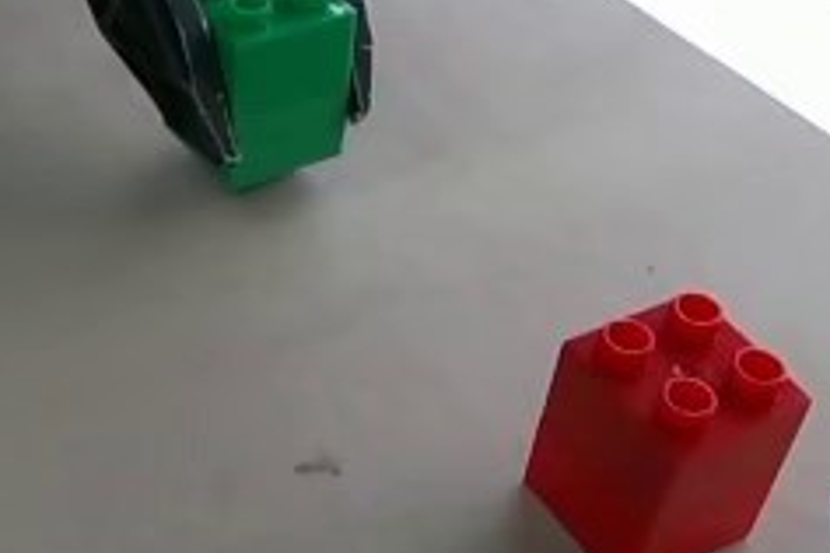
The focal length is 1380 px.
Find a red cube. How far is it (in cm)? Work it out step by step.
Pixel: (667, 428)
Opposite edges: (562, 520), (761, 348)
Span in pixels = √((761 - 562)² + (520 - 348)²) = 263 px
Physical span ≈ 4.4 cm
Depth = focal length · physical span / span in pixels = 1380 · 4.4 / 263 = 23.1 cm
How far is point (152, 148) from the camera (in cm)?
30.8
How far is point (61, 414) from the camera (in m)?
0.254
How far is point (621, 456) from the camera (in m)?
0.220
